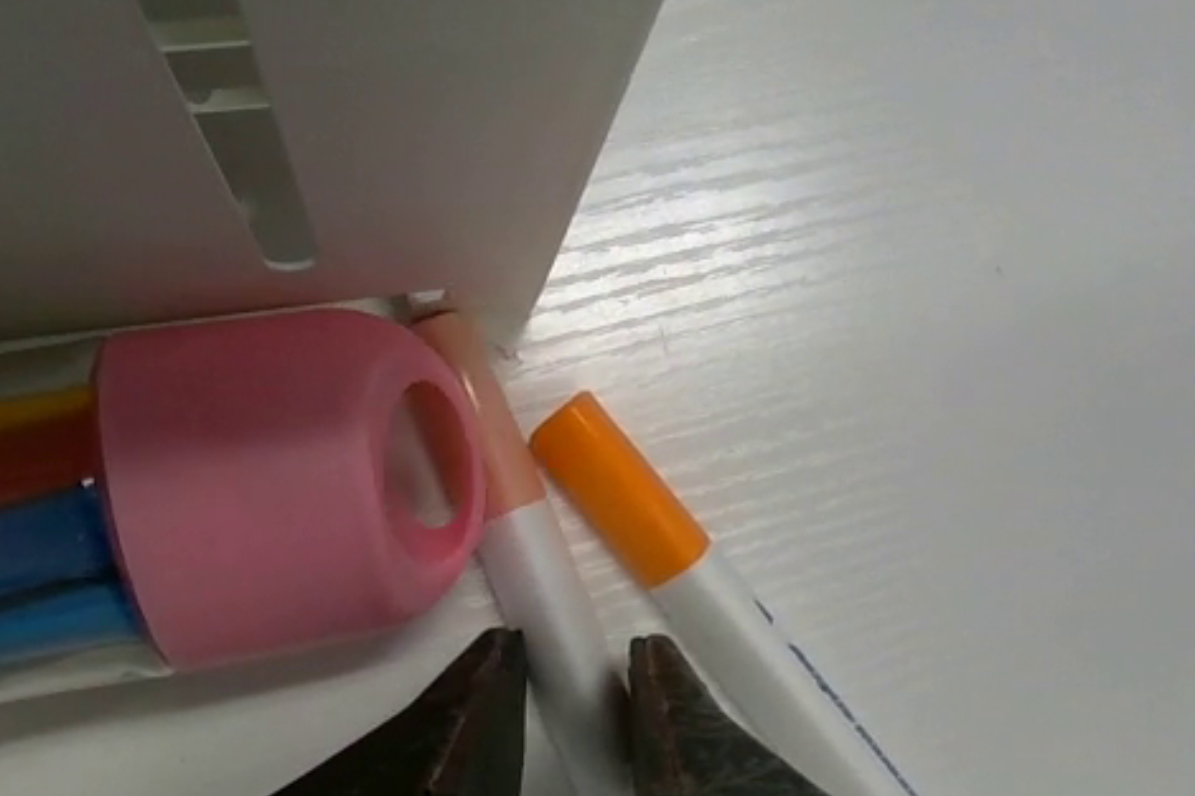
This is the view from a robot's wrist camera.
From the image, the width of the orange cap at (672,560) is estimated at 0.013m.
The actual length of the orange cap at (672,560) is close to 0.031m.
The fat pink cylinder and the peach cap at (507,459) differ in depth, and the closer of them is the fat pink cylinder.
